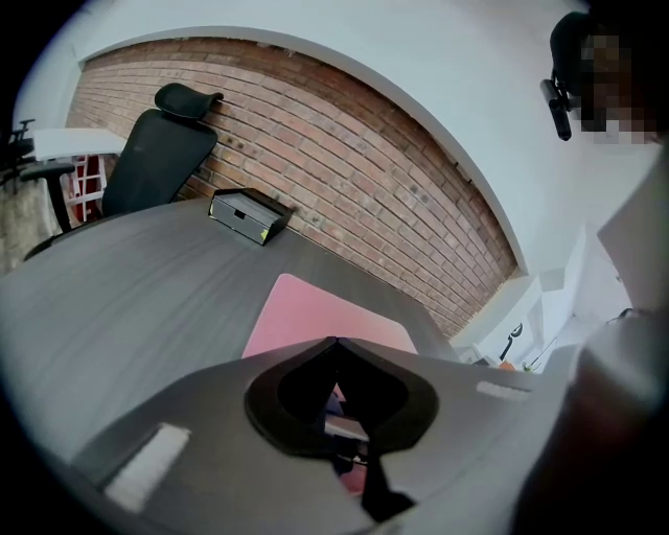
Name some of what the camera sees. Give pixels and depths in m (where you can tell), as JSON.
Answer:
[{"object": "office chair", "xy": [157, 157]}, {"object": "box", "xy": [248, 214], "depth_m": 0.390}]

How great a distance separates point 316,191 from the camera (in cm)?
60.7

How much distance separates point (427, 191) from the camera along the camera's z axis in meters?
0.62

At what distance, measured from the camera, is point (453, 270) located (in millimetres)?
802

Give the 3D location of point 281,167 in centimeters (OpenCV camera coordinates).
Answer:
(-21.8, -38.4, 55.7)

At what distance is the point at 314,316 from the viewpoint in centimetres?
32.2

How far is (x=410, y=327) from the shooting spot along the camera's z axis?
535 mm

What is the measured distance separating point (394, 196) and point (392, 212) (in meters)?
0.07

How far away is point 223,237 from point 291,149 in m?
0.44

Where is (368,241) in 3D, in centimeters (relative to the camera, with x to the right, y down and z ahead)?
(14.9, -9.8, 71.0)

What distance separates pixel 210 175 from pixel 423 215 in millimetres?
991

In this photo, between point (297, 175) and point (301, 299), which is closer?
point (301, 299)

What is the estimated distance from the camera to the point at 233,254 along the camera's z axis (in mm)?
327

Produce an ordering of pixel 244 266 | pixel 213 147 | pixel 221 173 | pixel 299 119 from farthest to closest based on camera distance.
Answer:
pixel 221 173 → pixel 299 119 → pixel 213 147 → pixel 244 266

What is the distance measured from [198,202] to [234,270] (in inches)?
13.21

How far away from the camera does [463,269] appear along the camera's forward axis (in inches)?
31.68

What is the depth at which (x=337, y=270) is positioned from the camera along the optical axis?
0.59 metres

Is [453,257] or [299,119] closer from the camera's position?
[299,119]
